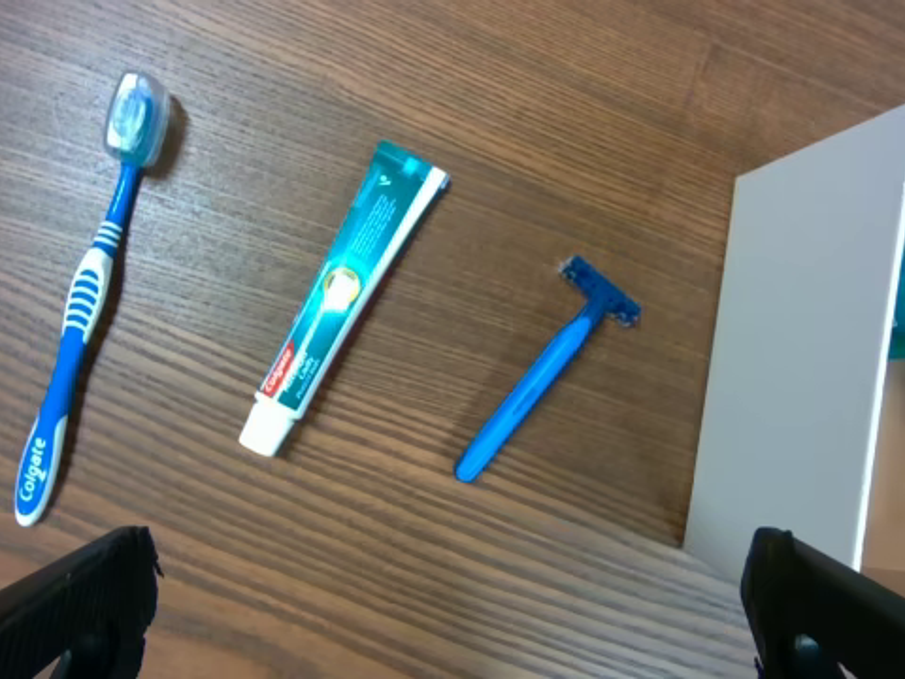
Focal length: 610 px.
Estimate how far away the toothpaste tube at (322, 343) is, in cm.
25.9
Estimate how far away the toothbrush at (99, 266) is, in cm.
24.3
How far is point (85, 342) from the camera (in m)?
0.245
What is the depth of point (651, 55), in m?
0.291
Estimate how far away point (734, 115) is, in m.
0.297
